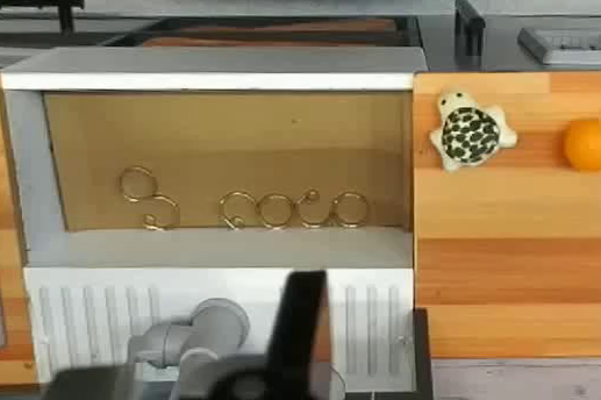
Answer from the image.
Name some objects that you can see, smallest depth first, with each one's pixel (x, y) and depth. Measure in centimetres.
turtle toy: [469, 134]; 67.2 cm
gray faucet: [216, 329]; 71.3 cm

